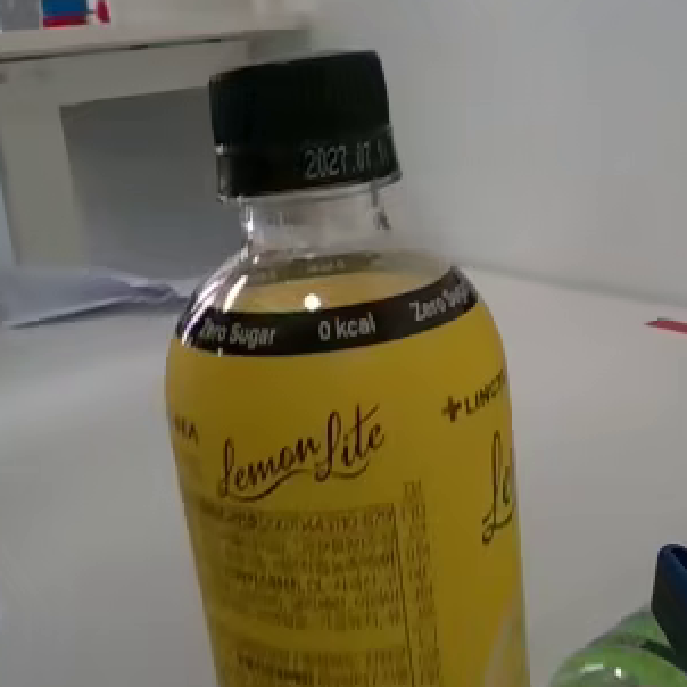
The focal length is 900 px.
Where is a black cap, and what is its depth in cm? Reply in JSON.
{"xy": [317, 121], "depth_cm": 13.9}
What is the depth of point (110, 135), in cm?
124.4
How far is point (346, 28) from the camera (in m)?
0.93
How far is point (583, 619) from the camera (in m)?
0.33
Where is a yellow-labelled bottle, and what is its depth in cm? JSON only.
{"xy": [342, 444], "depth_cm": 13.7}
